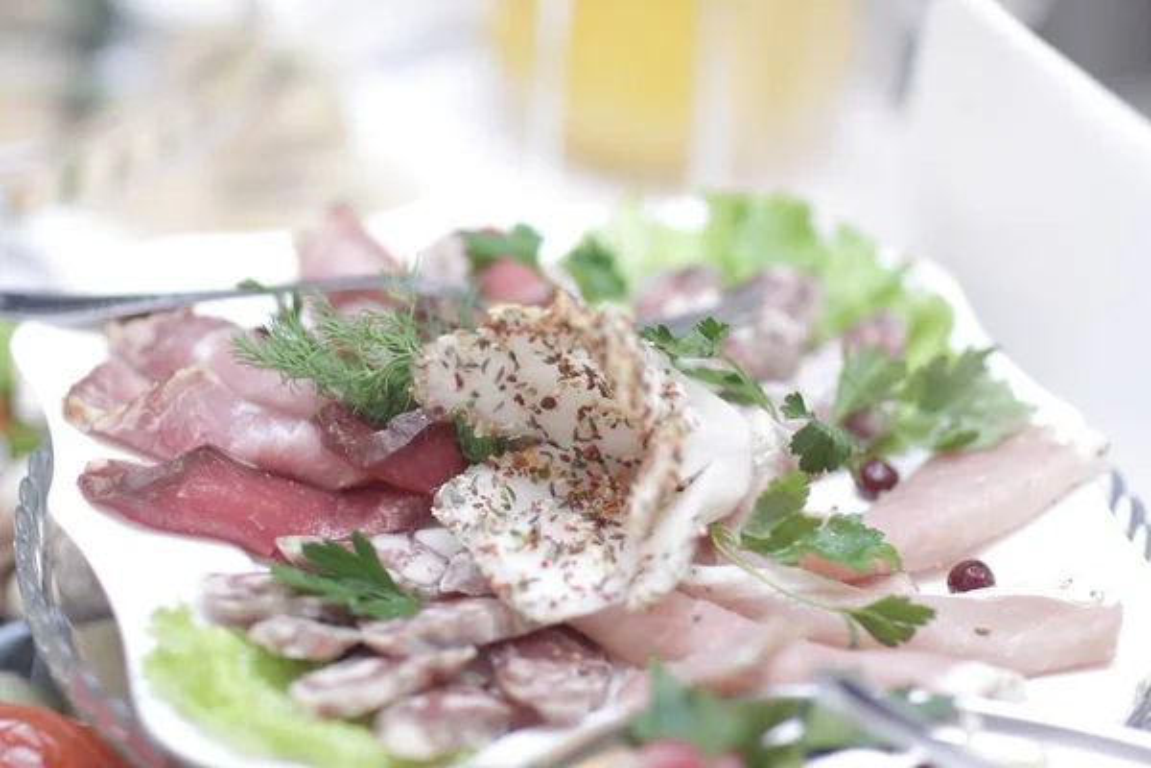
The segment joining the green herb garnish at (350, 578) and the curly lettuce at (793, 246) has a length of 266 millimeters.
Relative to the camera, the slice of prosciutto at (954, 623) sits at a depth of 465 millimeters.
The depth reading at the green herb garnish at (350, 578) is 447 millimeters.
